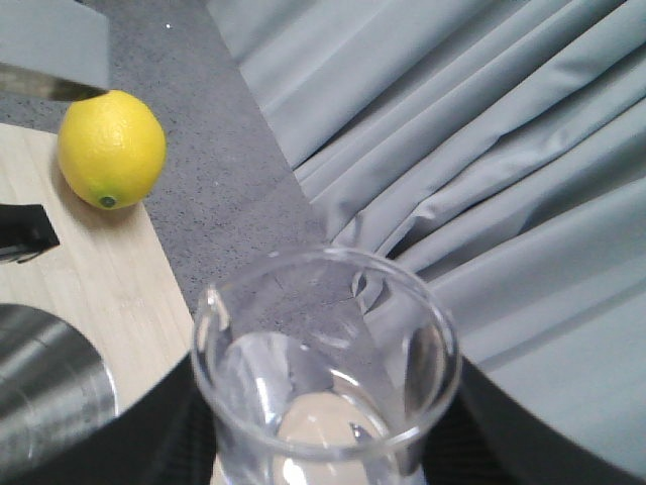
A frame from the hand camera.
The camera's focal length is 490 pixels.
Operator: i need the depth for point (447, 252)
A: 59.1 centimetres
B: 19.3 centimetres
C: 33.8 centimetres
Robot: A
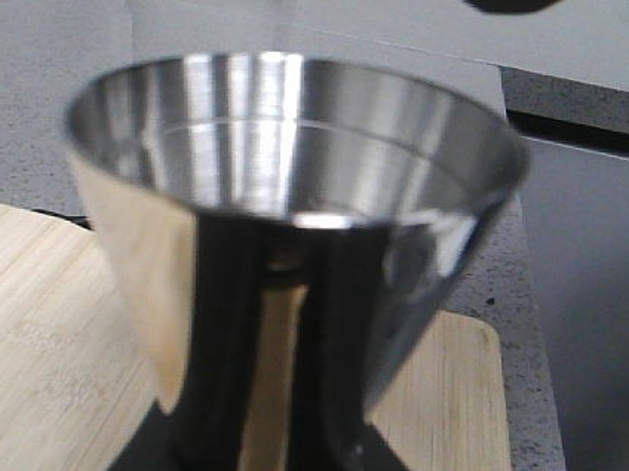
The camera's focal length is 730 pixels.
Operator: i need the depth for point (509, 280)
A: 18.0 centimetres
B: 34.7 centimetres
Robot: B
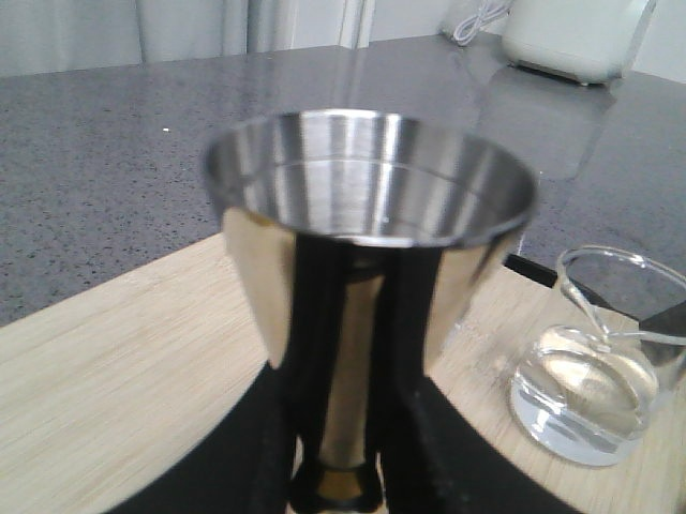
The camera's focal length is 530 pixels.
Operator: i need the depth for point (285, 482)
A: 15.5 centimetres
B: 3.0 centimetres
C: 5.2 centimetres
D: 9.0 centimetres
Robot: D
